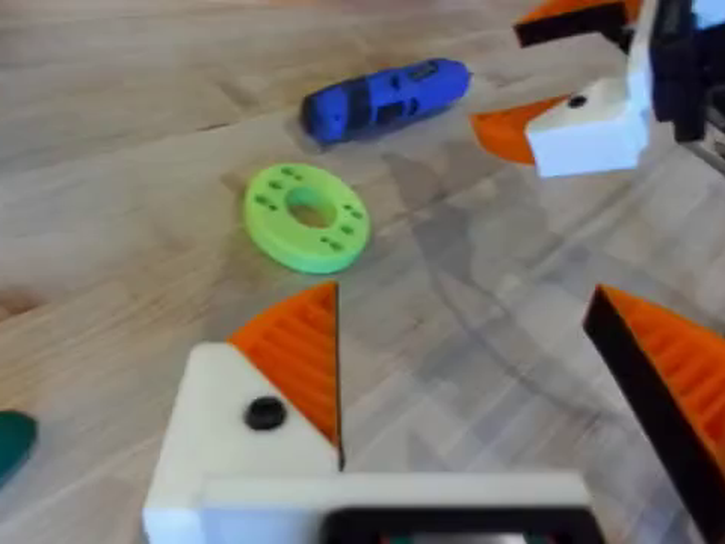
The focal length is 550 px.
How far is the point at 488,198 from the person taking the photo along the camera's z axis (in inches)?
19.97

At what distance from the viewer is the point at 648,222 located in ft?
1.957

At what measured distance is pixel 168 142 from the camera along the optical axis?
0.393m

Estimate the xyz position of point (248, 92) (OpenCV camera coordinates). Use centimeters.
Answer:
(-9.7, -15.2, 46.5)

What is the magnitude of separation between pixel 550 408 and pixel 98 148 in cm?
35.6

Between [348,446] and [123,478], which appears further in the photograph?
[348,446]

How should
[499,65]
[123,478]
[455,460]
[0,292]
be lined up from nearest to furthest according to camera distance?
[123,478] → [0,292] → [455,460] → [499,65]

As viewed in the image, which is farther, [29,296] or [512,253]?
[512,253]

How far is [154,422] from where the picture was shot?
27.4 cm

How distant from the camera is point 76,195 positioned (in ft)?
1.100

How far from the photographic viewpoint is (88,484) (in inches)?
9.72

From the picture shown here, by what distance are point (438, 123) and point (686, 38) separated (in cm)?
28.3

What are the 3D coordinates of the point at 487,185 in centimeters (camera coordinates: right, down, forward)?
(11.6, -8.1, 52.1)

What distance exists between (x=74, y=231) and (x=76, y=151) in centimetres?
6.9

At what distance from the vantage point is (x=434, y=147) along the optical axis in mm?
523

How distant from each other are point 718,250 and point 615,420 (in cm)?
32.6

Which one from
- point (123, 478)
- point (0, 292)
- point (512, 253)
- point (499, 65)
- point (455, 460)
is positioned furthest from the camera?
point (499, 65)

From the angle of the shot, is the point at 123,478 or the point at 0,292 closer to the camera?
the point at 123,478

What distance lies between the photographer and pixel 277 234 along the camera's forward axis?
35.5 centimetres

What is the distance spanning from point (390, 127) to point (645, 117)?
0.829ft

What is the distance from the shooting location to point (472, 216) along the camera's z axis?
480 millimetres

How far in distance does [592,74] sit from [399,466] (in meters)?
0.685

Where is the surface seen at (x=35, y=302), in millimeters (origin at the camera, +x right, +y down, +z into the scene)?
(-174, 16, 285)
